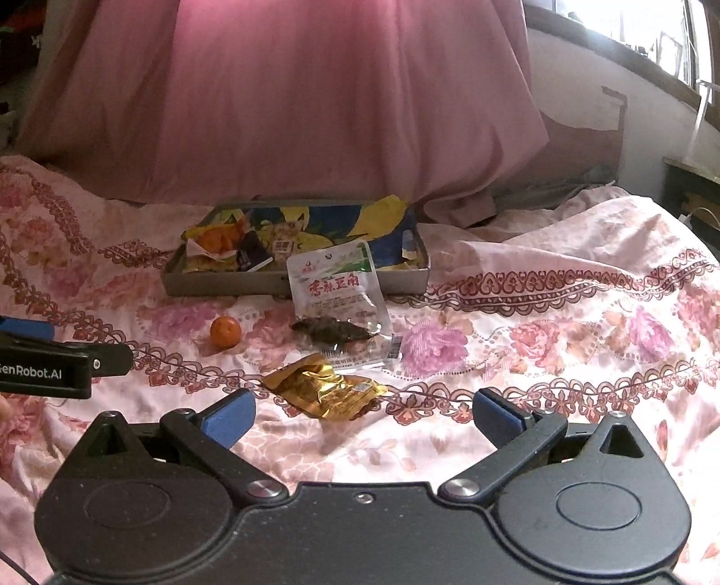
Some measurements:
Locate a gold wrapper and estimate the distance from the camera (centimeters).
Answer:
(x=328, y=389), 29.0 cm
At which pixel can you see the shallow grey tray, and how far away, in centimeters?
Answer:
(x=224, y=284), 40.3 cm
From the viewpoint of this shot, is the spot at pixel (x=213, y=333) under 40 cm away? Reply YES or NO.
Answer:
YES
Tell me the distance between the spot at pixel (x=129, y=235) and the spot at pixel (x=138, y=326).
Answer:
Roughly 32.7 cm
